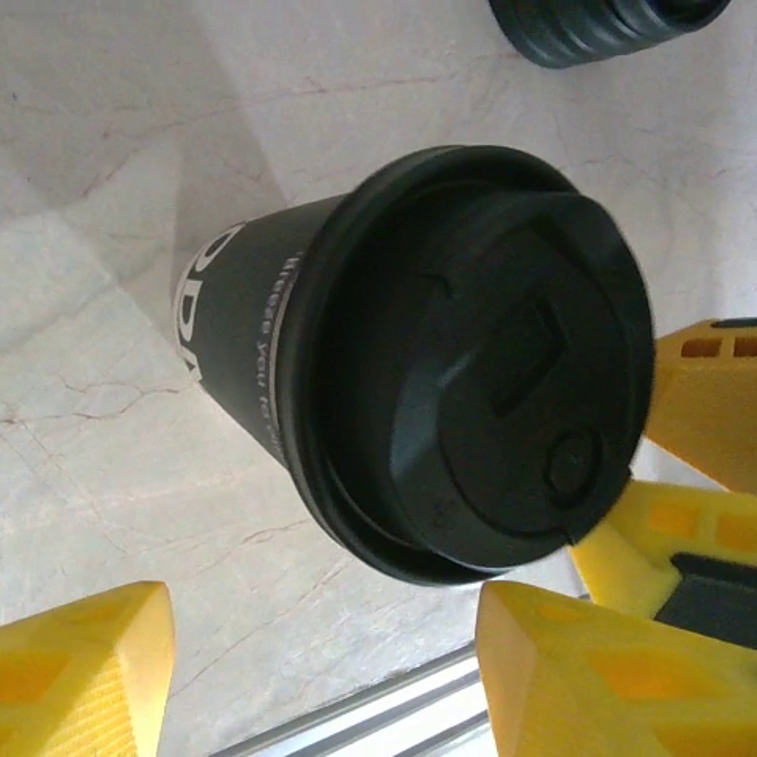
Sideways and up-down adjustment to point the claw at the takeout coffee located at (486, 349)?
right 2.9 cm, up 3.0 cm

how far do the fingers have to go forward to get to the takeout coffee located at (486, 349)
3.2 cm

